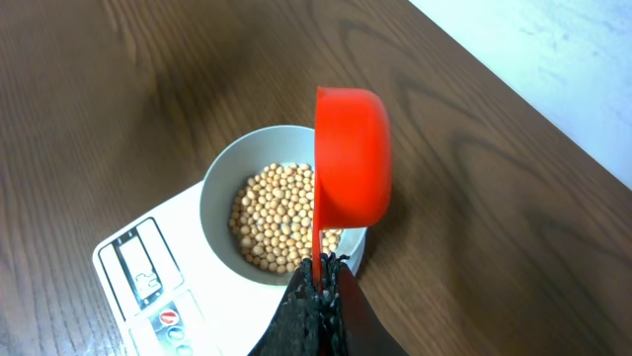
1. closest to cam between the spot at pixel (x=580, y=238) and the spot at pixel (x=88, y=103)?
spot at pixel (x=580, y=238)
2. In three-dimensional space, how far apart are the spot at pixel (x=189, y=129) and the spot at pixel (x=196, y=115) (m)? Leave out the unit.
0.019
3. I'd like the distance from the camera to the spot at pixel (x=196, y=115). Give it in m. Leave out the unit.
0.356
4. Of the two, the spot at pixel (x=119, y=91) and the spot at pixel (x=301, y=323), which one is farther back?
spot at pixel (x=119, y=91)
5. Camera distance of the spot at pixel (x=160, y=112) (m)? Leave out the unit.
0.356
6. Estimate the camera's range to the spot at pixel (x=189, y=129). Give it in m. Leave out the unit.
0.348
